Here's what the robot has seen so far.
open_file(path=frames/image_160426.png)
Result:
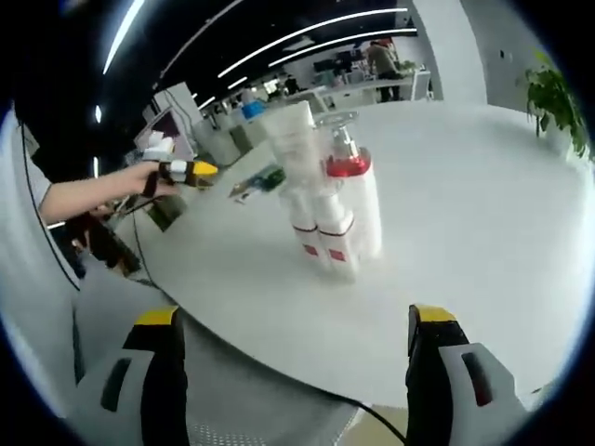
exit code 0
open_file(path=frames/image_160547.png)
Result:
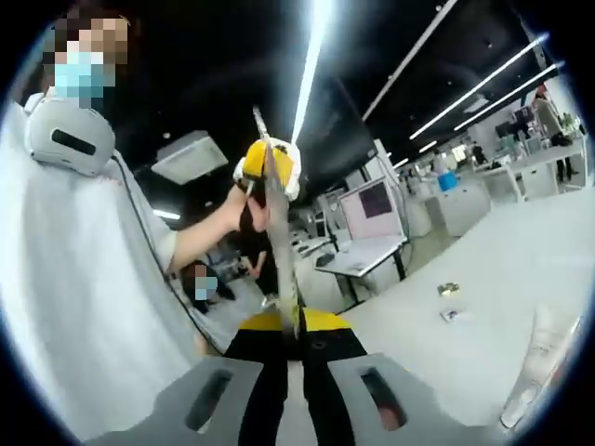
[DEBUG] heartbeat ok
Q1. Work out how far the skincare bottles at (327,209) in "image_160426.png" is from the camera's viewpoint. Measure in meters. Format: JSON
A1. {"value_m": 0.157}

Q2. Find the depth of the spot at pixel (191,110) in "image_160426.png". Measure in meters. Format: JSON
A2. {"value_m": 3.694}

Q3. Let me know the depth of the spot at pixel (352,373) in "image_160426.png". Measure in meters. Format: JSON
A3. {"value_m": 0.138}

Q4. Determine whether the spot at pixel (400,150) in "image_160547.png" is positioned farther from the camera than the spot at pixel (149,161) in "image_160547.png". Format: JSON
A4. {"value": true}

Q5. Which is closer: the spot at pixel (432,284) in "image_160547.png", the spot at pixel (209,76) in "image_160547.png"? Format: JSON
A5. {"value": "spot at pixel (432,284) in \"image_160547.png\""}

